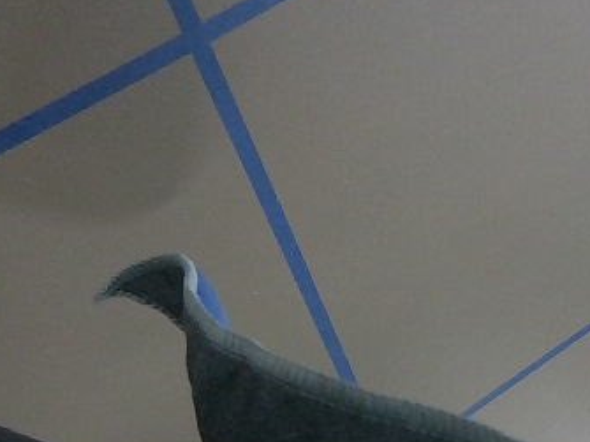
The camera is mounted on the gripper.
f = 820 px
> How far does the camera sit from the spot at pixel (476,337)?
Approx. 606 mm
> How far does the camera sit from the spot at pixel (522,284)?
Approx. 601 mm
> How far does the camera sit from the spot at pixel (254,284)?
Approx. 476 mm
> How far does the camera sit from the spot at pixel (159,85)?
Approx. 392 mm
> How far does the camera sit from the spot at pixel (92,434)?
Approx. 473 mm
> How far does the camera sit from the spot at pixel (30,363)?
Approx. 431 mm
